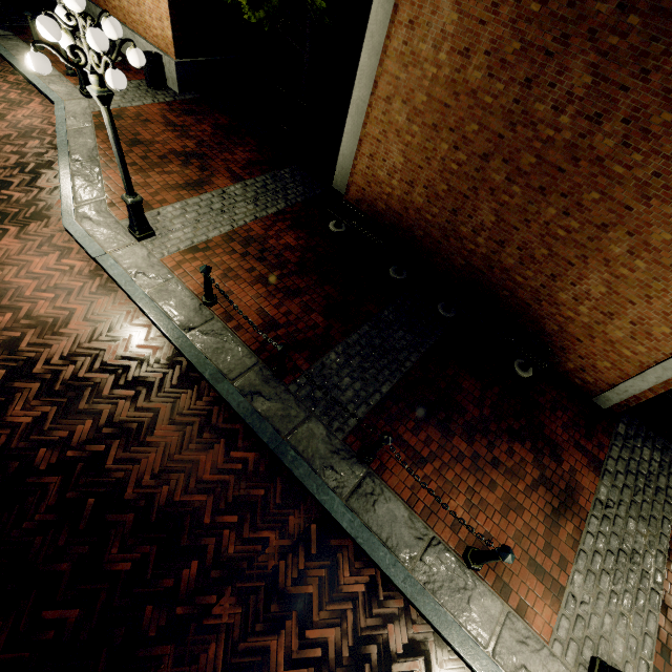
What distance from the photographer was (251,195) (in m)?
8.56

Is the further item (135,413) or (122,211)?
(122,211)

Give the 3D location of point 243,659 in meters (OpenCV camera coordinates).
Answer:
(-1.05, 3.67, 3.80)

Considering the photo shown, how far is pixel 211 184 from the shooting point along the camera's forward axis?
336 inches

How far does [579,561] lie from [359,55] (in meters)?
16.4

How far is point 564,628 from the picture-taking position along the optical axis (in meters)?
4.54

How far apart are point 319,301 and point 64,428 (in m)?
4.63

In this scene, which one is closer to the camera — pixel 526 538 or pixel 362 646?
pixel 362 646

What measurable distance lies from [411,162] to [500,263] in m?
2.82

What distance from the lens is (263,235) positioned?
7.82 meters

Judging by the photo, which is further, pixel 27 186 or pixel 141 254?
pixel 27 186

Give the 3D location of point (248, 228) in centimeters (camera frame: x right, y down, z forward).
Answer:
(-205, -252, 786)

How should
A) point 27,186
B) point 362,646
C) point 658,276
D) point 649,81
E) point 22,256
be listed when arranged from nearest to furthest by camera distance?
point 362,646 < point 649,81 < point 658,276 < point 22,256 < point 27,186

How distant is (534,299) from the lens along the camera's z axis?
22.5 feet

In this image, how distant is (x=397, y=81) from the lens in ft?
21.2

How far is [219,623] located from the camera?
3938 mm

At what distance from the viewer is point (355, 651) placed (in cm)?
405

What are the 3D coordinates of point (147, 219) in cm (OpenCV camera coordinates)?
(-380, -234, 678)

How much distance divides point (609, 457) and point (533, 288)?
3467 millimetres

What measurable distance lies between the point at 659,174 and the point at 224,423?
7.36 m

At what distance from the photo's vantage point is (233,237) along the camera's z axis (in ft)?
24.8

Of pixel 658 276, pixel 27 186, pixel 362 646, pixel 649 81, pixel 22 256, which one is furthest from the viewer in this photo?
pixel 27 186

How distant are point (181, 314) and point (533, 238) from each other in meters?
6.67
